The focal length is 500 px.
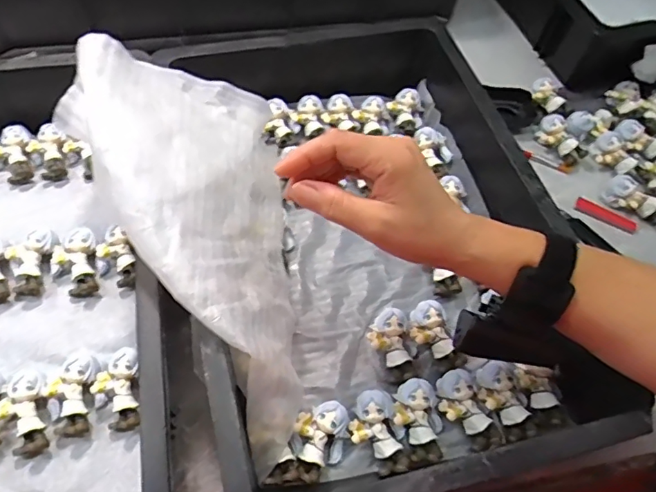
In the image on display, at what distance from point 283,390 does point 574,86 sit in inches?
20.05

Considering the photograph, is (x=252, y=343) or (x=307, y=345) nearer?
(x=252, y=343)

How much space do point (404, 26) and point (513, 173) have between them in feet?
0.69

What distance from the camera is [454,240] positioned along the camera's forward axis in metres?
0.32

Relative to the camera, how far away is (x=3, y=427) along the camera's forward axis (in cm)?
36.4

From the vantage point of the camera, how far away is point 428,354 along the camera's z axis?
43.9 centimetres

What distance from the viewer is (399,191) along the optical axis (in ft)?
1.02

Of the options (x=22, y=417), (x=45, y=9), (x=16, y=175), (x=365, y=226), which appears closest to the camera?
(x=365, y=226)

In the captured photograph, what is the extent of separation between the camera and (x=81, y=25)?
0.61 meters

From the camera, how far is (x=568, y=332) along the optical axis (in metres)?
0.35

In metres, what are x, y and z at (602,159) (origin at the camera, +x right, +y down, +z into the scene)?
(0.284, -0.089, 0.537)

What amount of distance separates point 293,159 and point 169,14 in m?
0.43

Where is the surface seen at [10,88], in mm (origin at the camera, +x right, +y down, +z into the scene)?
(-308, -153, 473)

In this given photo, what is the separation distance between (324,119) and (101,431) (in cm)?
37.7

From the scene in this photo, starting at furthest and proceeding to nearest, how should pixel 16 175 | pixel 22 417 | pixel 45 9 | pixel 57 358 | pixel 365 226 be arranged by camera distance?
pixel 45 9, pixel 16 175, pixel 57 358, pixel 22 417, pixel 365 226

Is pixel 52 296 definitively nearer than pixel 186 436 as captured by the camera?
No

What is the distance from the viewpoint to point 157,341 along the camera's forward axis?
33.8 centimetres

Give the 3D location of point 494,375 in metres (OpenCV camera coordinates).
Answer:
(0.136, 0.107, 0.411)

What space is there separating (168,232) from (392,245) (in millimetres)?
154

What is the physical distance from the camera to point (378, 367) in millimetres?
427

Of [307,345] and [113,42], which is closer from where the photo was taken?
[113,42]

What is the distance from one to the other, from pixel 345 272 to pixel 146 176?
20.8 centimetres

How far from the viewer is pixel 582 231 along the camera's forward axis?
0.51 meters
